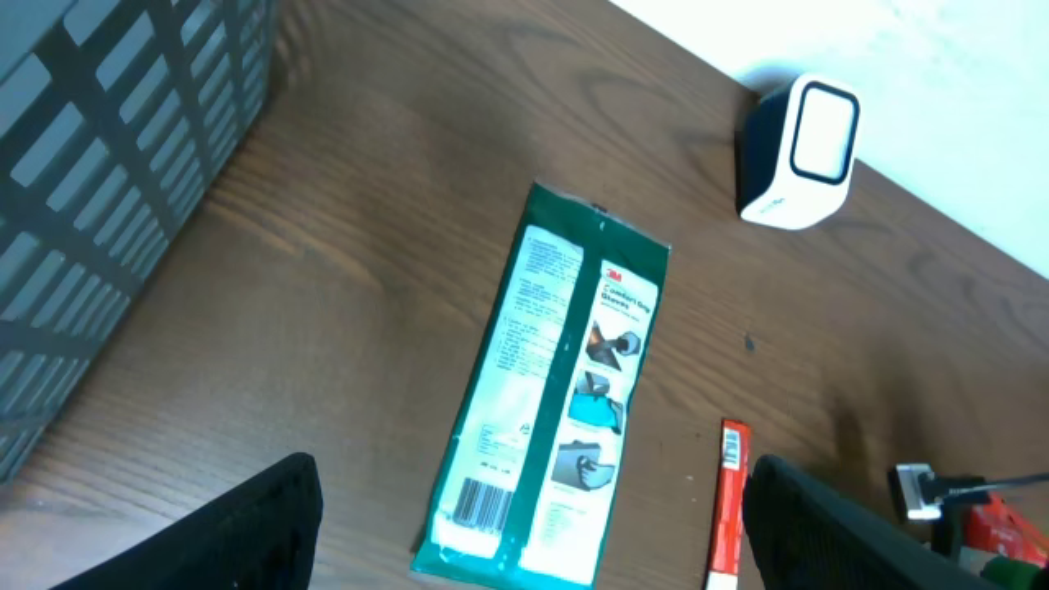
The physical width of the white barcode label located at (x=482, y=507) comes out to 4 centimeters.
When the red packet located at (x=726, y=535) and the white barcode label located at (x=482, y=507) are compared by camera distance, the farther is the red packet.
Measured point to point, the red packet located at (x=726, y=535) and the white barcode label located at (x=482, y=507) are 22 centimeters apart.
